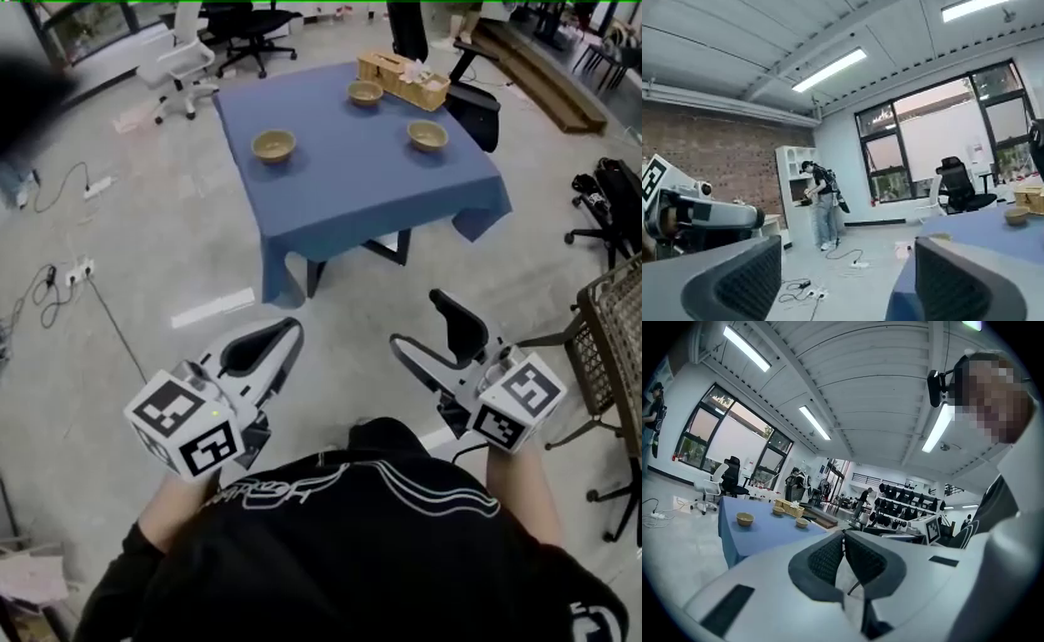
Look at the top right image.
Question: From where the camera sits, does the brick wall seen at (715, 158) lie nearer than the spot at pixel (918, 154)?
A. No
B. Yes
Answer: B

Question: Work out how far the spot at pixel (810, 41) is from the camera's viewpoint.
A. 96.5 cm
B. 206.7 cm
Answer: B

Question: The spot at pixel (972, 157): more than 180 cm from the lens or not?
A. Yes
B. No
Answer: A

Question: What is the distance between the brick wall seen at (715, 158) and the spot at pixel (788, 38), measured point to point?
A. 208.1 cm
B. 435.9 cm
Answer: A

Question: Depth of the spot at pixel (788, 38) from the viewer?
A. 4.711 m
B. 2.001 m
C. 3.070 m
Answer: B

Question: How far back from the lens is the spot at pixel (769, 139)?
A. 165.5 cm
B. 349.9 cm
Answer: B

